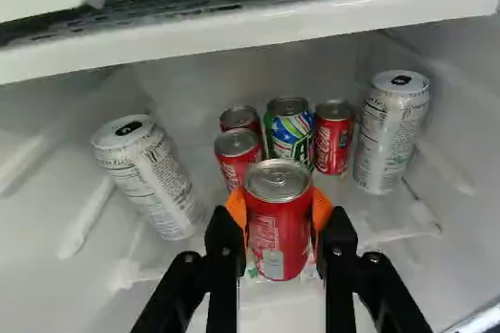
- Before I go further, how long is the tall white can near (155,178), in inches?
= 6.1
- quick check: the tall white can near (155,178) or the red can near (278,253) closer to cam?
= red can
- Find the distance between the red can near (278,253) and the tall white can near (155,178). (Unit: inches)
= 5.7
